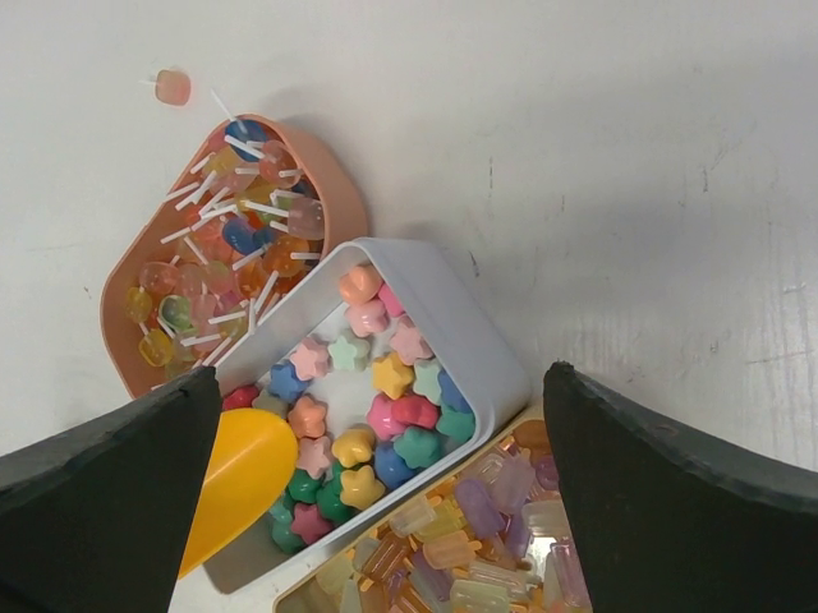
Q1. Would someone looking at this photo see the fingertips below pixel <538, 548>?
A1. No.

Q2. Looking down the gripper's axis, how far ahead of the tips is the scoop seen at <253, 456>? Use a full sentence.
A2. The scoop seen at <253, 456> lies ahead of the gripper tips, along the gripper axis, by 1.3 in.

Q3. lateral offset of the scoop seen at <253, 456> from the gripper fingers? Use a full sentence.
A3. Taken left-right from the claw, the scoop seen at <253, 456> is located 2.4 in to the left.

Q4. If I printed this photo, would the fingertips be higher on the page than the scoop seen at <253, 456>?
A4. Yes.

